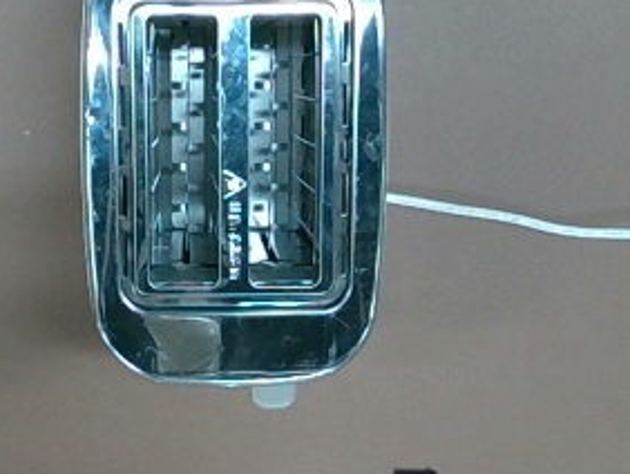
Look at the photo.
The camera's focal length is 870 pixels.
Looking at the surface at <242, 155> and the surface at <258, 253>, the camera sits closer to the surface at <242, 155>.
Of the surface at <307, 83> and the surface at <608, 74>, the one nearer the lens is the surface at <307, 83>.
Along the optical axis, the surface at <539, 260> is offset behind the surface at <300, 358> by 197 millimeters.
In this image, the depth of the surface at <626, 130> is roughly 644 millimeters.
The real-world distance between the surface at <608, 74> and the surface at <626, 130> is approximately 42 millimeters.
The 3D distance between the surface at <307, 83> and the surface at <242, 155> comes to 67 millimeters.
